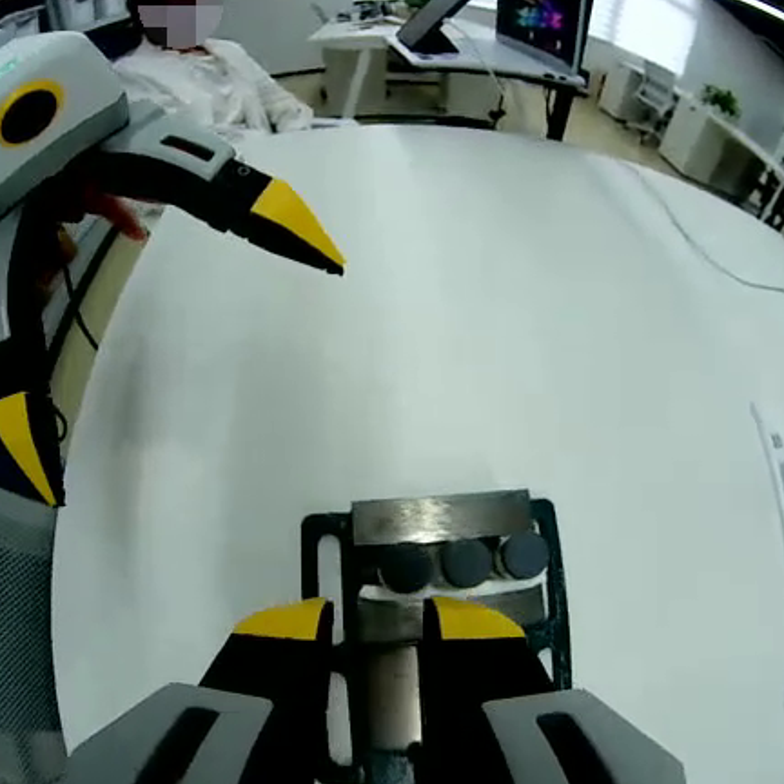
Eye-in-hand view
<question>Quick check: width of the dark round stopper at 405,565?</question>
<answer>1.8 centimeters</answer>
<question>Checking: how far is the dark round stopper at 405,565 from my camera right now?</question>
<answer>12.7 centimeters</answer>
<question>How far is the dark rubber stopper at 465,558 from me, looking through this camera?</question>
<answer>12.9 centimeters</answer>
